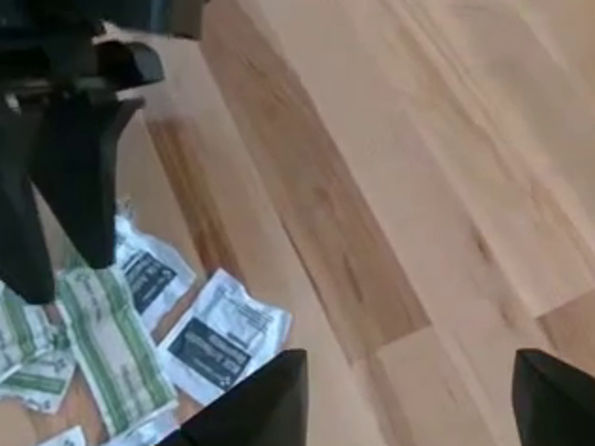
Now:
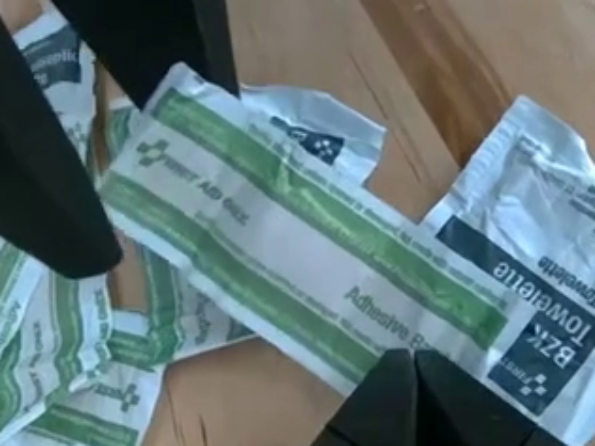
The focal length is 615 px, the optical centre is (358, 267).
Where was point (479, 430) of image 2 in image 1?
on the gripper
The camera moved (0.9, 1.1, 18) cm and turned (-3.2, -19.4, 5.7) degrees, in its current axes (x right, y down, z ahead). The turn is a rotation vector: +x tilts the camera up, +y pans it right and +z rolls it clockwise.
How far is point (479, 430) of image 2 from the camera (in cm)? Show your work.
In image 1: it moves with the camera, so can't triangulate
Estimated depth ~ 7.4 cm
